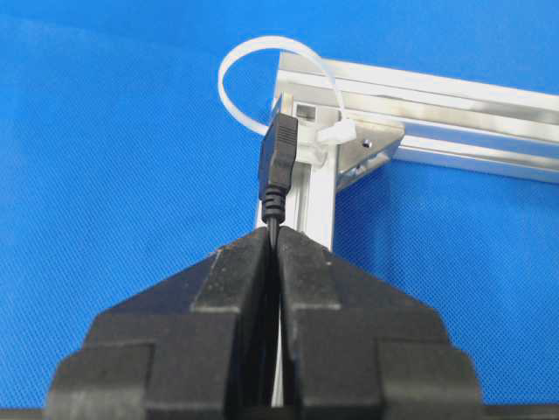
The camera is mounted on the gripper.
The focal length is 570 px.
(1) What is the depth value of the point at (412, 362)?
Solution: 3.1 inches.
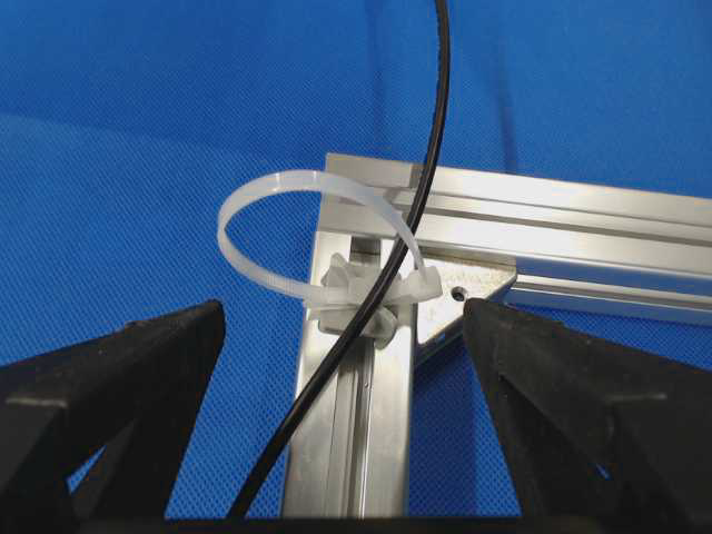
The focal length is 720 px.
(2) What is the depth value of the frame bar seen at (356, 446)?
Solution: 6.9 inches.
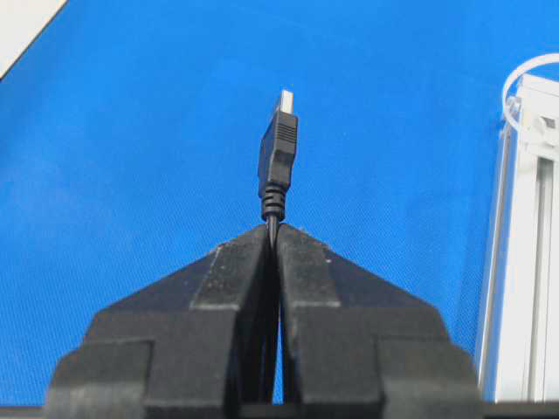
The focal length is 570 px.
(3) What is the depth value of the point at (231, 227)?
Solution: 10.9 inches.
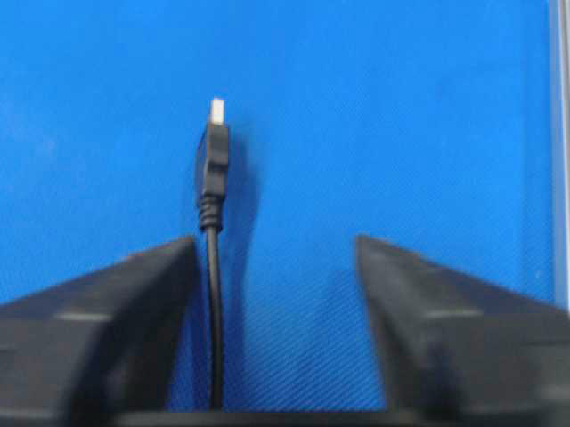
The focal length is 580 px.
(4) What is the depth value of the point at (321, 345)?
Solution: 6.4 inches.
